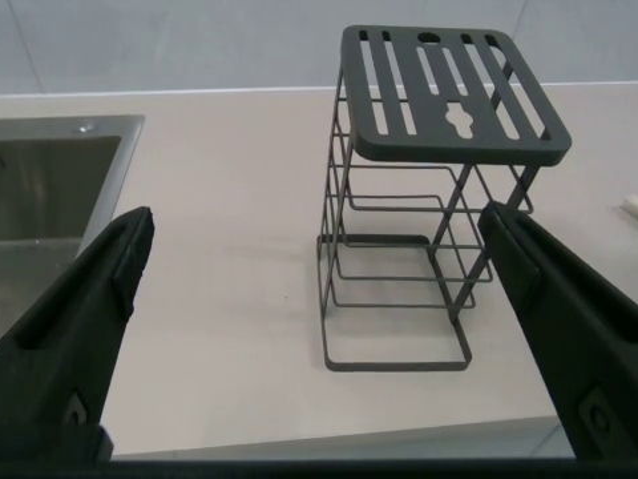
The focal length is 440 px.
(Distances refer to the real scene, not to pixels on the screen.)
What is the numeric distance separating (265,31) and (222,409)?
560mm

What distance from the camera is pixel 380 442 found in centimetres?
31.3

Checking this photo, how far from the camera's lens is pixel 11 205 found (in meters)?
0.598

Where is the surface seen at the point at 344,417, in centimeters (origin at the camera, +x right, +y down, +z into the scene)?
(1.8, 12.9, 31.5)

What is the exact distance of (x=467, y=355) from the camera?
35.6cm

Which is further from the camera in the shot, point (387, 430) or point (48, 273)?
point (48, 273)

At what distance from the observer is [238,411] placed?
0.312m

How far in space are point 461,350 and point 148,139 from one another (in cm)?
46.8

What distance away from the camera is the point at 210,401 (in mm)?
316

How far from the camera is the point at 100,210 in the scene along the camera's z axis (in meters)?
0.457

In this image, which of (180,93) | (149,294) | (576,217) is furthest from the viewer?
(180,93)

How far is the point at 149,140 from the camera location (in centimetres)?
57.3

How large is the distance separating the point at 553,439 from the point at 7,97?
829mm

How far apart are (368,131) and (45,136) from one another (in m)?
0.526

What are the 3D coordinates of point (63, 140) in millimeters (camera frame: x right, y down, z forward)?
(-347, -134, 561)

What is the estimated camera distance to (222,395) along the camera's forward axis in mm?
319

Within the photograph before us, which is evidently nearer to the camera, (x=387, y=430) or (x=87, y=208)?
(x=387, y=430)
